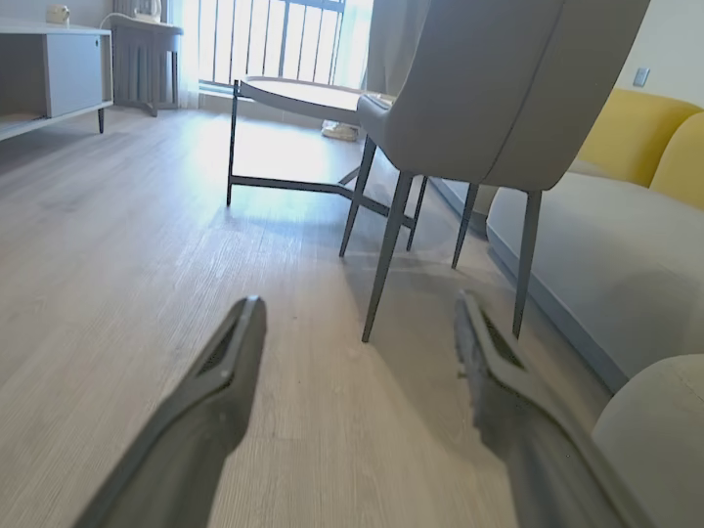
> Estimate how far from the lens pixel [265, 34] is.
approx. 3447 millimetres
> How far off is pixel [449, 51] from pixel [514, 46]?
approx. 117 millimetres
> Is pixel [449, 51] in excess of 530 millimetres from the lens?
yes
